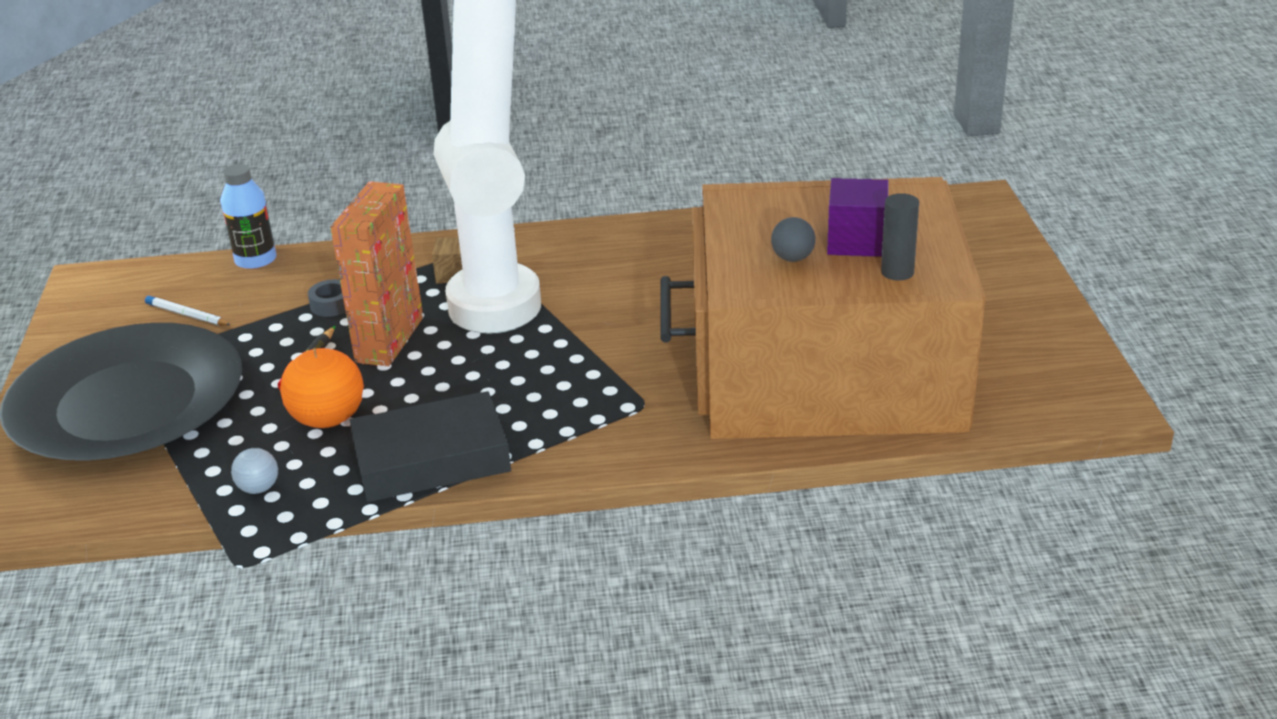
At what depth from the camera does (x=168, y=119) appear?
3848 mm

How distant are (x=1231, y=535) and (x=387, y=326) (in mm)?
1497

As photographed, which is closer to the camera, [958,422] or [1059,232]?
[958,422]

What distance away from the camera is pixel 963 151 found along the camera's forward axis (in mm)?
3514

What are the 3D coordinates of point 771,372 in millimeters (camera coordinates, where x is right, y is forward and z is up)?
(126, 1422, -13)

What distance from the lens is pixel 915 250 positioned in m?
1.40

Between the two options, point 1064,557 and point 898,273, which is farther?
point 1064,557

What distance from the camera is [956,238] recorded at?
4.814 ft

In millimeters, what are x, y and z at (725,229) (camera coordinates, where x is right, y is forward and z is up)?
(88, 1501, 131)

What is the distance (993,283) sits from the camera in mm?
1680

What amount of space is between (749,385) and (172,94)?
2972mm

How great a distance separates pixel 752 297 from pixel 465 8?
40.0 cm

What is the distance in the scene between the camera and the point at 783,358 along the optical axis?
1.41 m

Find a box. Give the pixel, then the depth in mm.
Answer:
(430, 445), 1417 mm

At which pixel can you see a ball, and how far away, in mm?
(793,239), 1416 mm

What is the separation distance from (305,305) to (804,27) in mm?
2748

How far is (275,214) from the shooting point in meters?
3.40

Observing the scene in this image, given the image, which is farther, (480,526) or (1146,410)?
(480,526)

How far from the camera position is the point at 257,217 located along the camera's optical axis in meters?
1.75
